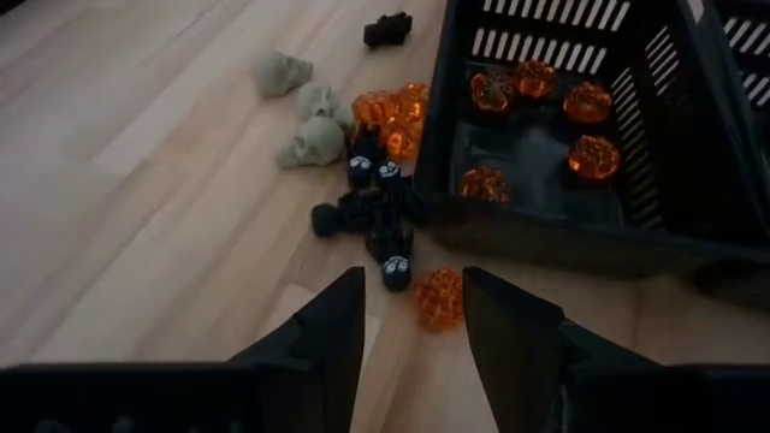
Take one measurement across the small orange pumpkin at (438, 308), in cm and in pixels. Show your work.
Actual span ≈ 2.4 cm
Edges: (437, 270), (439, 332)
Apparent span = √((439 - 437)² + (332 - 270)²) = 62 px
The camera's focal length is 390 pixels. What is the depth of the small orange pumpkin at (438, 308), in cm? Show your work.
Distance = focal length · actual span / apparent span = 390 · 2.4 / 62 = 15.1 cm
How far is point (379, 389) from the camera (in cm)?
14.0
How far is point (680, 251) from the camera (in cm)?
12.9
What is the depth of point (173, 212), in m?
0.18
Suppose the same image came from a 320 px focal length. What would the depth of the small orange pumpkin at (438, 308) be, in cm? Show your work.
Distance = focal length · actual span / apparent span = 320 · 2.4 / 62 = 12.4 cm
